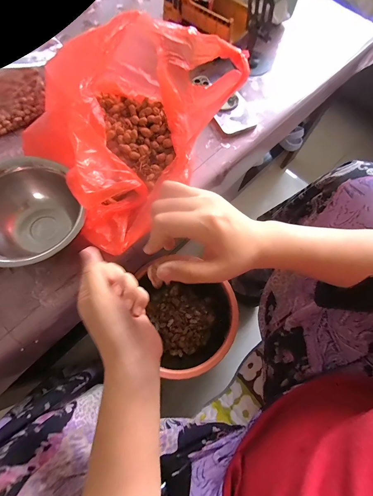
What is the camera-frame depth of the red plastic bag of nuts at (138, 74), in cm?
36.4
